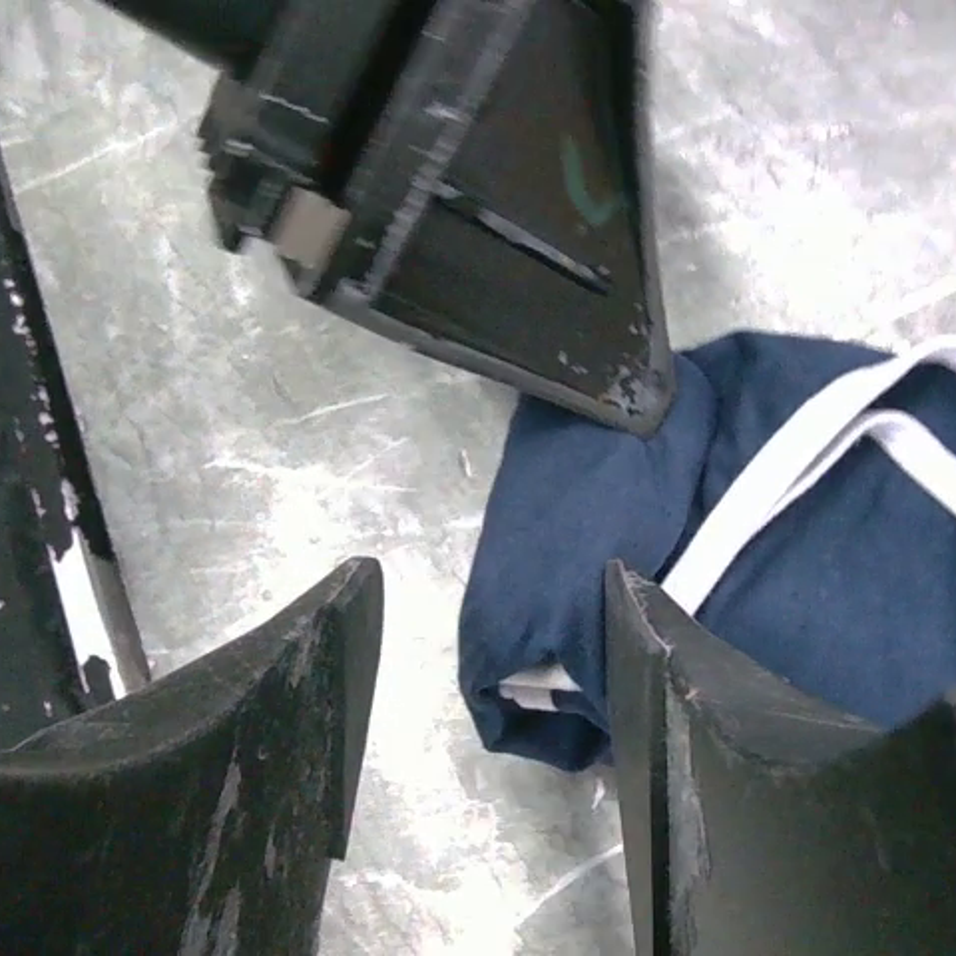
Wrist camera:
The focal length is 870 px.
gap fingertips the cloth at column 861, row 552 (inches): 3.4
